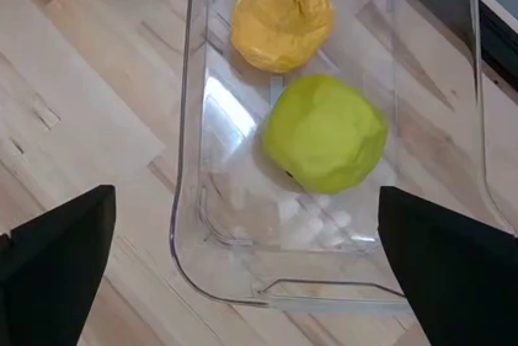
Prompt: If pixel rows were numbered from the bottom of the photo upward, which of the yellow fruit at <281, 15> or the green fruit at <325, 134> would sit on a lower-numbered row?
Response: the green fruit

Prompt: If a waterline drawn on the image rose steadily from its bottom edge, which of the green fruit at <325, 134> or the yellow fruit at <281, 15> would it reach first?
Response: the green fruit

